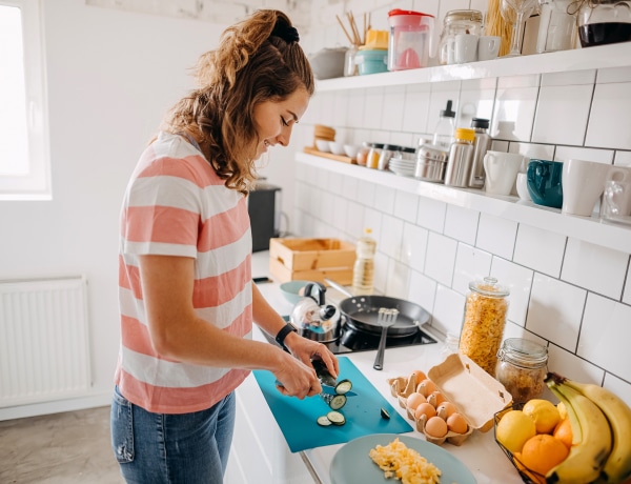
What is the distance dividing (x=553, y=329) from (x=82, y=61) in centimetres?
233

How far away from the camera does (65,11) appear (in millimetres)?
2234

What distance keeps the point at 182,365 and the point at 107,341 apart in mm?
1956

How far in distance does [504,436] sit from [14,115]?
262 centimetres

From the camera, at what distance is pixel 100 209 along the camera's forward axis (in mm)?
2504

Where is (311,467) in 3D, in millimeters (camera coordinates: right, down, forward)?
(-8, 475, 1009)

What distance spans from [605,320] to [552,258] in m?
0.20

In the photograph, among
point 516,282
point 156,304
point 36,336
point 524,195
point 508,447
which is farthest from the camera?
point 36,336

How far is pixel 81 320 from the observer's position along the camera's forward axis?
8.21ft

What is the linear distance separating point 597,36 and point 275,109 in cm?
61

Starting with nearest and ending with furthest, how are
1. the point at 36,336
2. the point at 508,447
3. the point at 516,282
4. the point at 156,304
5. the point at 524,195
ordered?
the point at 156,304, the point at 508,447, the point at 524,195, the point at 516,282, the point at 36,336

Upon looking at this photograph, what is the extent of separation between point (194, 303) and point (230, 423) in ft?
1.25

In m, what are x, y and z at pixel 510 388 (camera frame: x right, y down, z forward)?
(0.49, 0.37, 1.20)

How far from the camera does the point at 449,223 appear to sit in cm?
161

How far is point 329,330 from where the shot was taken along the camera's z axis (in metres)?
1.56

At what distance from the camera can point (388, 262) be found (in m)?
1.98

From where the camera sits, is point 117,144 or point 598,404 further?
point 117,144

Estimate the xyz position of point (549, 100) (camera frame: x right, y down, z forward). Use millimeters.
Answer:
(598, -361, 1224)

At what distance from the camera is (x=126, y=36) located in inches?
93.7

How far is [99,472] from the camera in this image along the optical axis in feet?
7.41

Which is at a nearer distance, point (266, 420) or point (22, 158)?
point (266, 420)

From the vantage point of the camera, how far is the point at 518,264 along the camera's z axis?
4.40 feet
